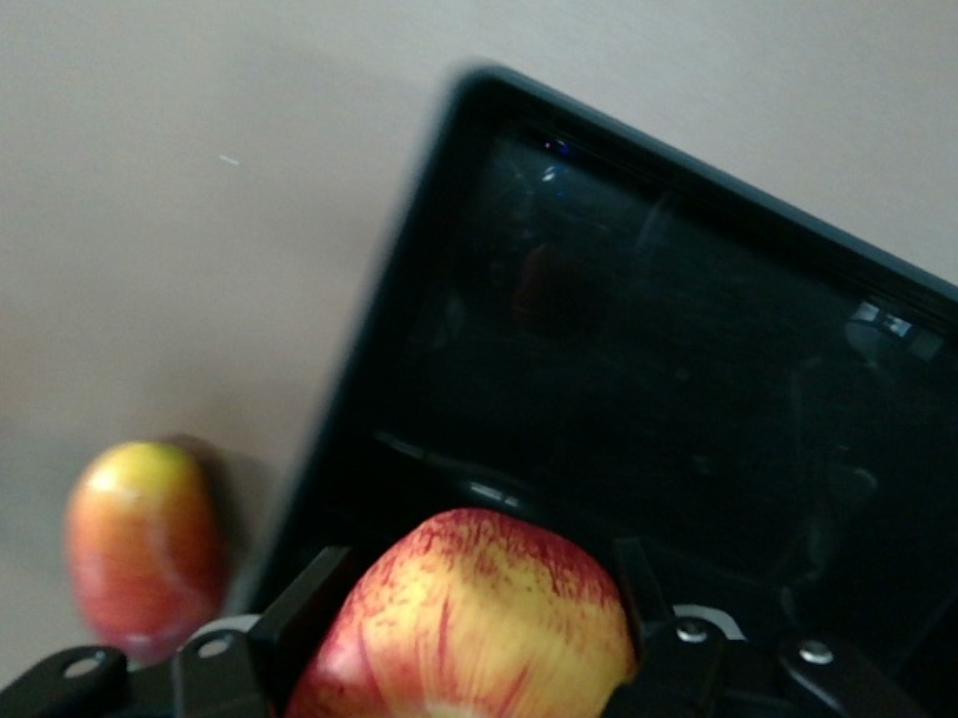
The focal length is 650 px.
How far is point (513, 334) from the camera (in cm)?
30.0
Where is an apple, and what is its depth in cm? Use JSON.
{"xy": [472, 627], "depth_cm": 11.4}
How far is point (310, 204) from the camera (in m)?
0.292
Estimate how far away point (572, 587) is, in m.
0.128
